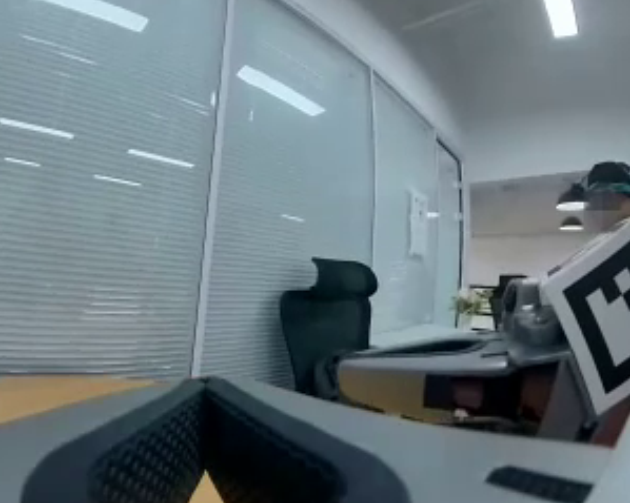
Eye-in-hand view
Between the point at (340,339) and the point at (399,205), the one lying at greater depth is the point at (399,205).
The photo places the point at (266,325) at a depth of 124 cm.
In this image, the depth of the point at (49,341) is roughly 64 cm.
